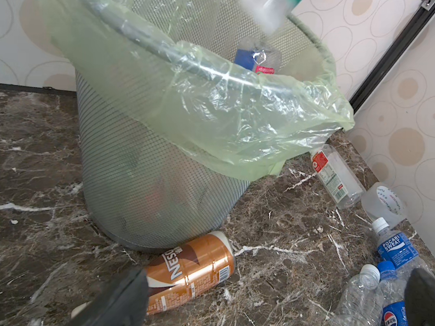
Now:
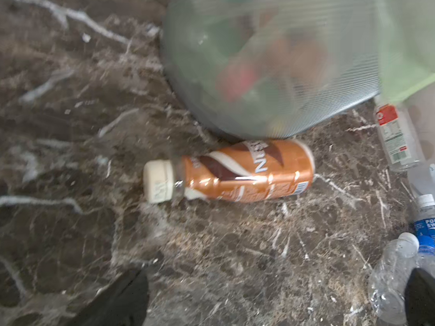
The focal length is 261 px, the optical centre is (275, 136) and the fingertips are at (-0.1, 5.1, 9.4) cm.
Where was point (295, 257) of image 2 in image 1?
out of view
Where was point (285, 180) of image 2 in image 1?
[203, 274]
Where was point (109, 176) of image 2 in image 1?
out of view
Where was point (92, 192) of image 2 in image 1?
out of view
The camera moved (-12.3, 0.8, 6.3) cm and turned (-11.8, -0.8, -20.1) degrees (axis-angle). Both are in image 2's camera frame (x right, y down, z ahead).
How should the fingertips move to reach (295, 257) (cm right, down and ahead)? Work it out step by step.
In image 1: out of view, so can't triangulate
Depth by eye ≈ 30.5 cm
Right of the camera ≈ 2.4 cm
Down from the camera ≈ 13.2 cm
Offset = (right, down, depth) − fingertips = (2.4, 13.2, 30.5) − (-0.1, 5.1, 9.4) = (2.5, 8.1, 21.1) cm
Would closing now pinch that exact spot? no
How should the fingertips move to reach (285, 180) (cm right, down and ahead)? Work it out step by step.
In image 1: (203, 274)
Lens distortion: small
Without the rotation = (203, 274) rotated by (11.8, 0.8, 20.1) degrees = (181, 183)
Parallax in x = 181 − 285 = -104 px
Pixels from centre = 181 − 275 = -94 px
Depth = (focal length × move right − pixels from centre × move ahead) / parallax = (261 × (-12.3) − (-94) × 6.3) / (-104) = (-3210.3 − (-592.2)) / (-104) = -2618.1 / (-104) = 25.2 cm
Right of the camera ≈ 1.0 cm
Down from the camera ≈ 4.0 cm
Offset = (right, down, depth) − fingertips = (1.0, 4.0, 25.2) − (-0.1, 5.1, 9.4) = (1.1, -1.1, 15.8) cm
Would closing now pinch that exact spot? no
